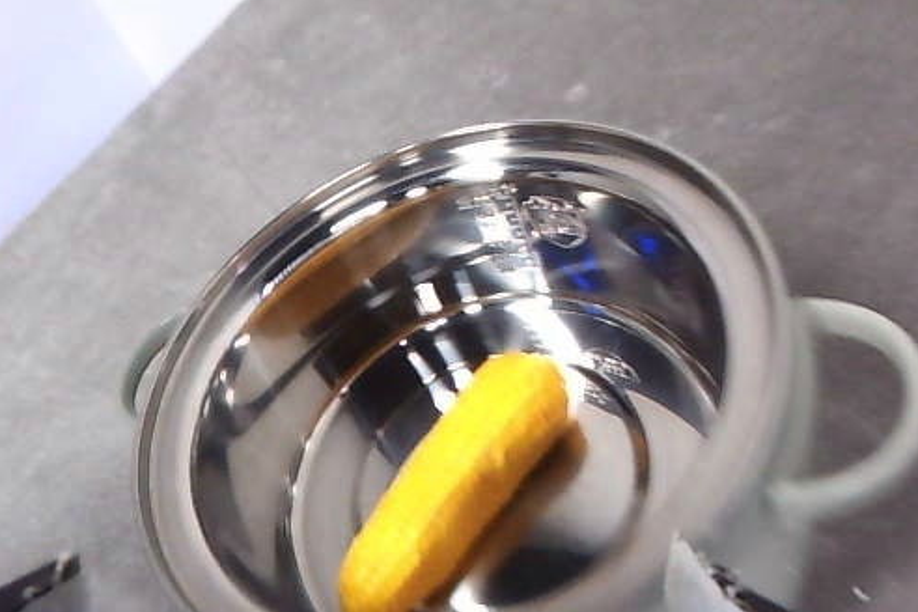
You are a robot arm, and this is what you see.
the corn located at (458,487) left-right offset from the jaws ... 2.9 centimetres right
the open steamer located at (398,389) left-right offset from the jaws ... 0.7 centimetres right
the open steamer located at (398,389) depth along approach from the gripper tips ... 27.1 centimetres
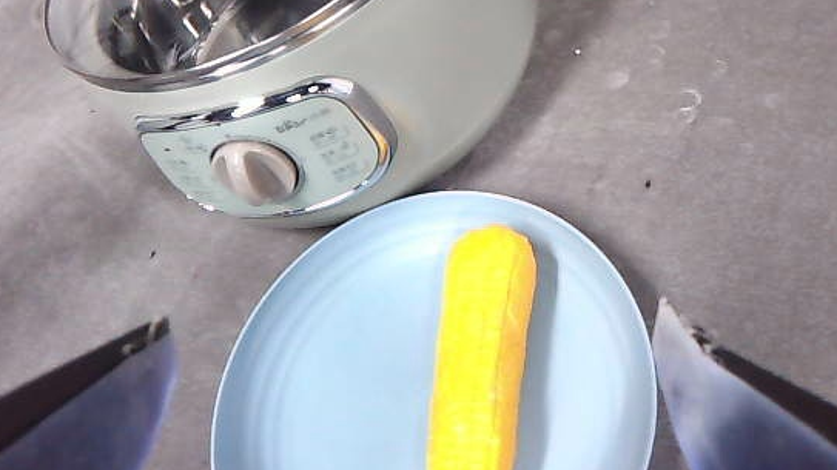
the plate located at (301,404) left-right offset from the jaws ... 5.8 centimetres left
the corn located at (483,376) left-right offset from the jaws ... 2.5 centimetres right
the plate located at (301,404) depth along approach from the gripper tips ... 16.5 centimetres
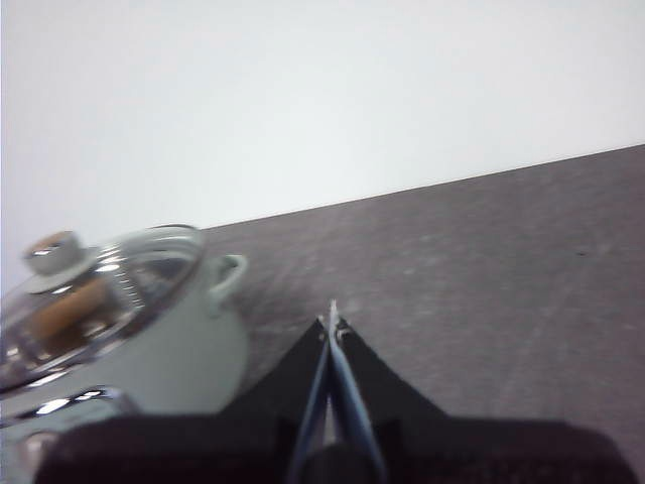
the steamer located at (150,344) left-right offset from the jaws ... 13.6 centimetres left
the steamer located at (150,344) depth along approach from the gripper tips ... 17.9 centimetres
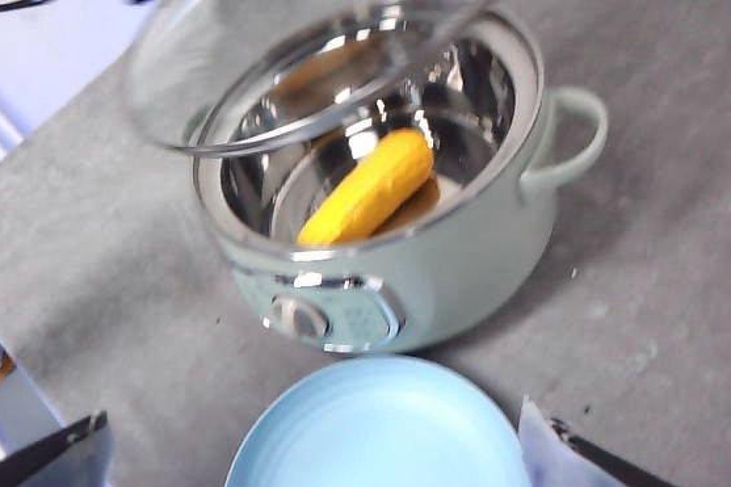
the corn located at (366,188) left-right offset from the jaws ... 3.3 centimetres right
the corn located at (366,188) depth along approach from the gripper tips ... 31.2 centimetres
